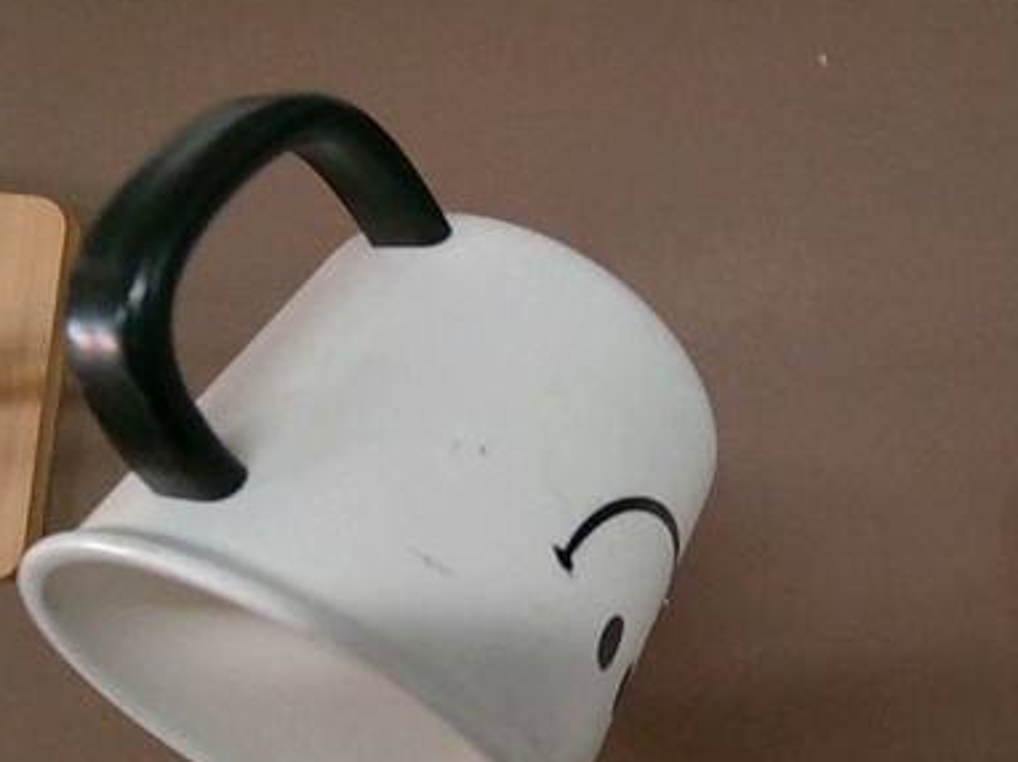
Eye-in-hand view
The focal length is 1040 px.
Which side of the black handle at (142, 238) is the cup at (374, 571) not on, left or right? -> Left.
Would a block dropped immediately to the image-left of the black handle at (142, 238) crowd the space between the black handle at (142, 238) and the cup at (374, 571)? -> No.
